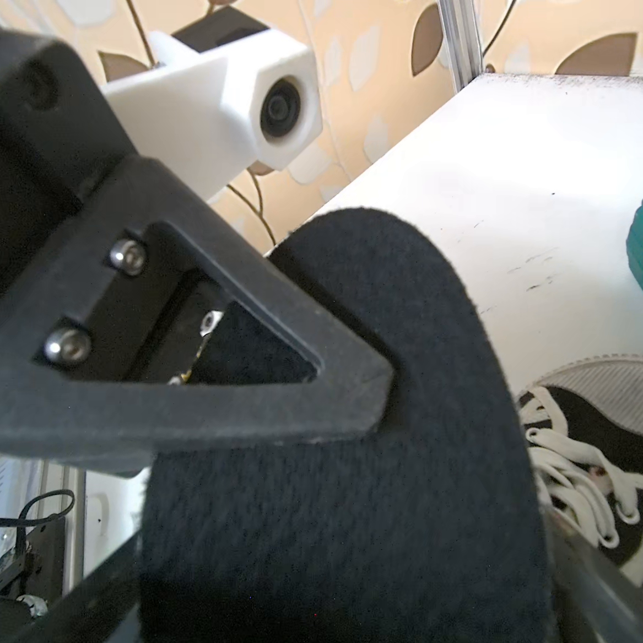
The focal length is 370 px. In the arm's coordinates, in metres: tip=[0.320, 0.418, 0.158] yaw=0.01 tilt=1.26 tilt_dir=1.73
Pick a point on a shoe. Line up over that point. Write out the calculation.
Shoe: at (630, 430)
Where the gripper would land: (462, 625)
Error right in the picture ≈ 0.103 m
Error up in the picture ≈ 0.063 m
Picture right, in the arm's axes = (cos(yaw), sin(yaw)) = (cos(0.01), sin(0.01)) = (1.000, 0.010)
Picture up, in the arm's axes = (-sin(yaw), cos(yaw)) = (-0.010, 1.000)
Move = error right × picture right + error up × picture up = 0.103 × (1.000, 0.010) + 0.063 × (-0.010, 1.000) = (0.102, 0.064) m
New position = tip + move = (0.320, 0.418) + (0.102, 0.064) = (0.422, 0.482) m
Distance to move = √(0.102² + 0.064²) = 0.120 m
Lined up to begin with (within 0.02 m)? 0.120 ≥ 0.02, so no
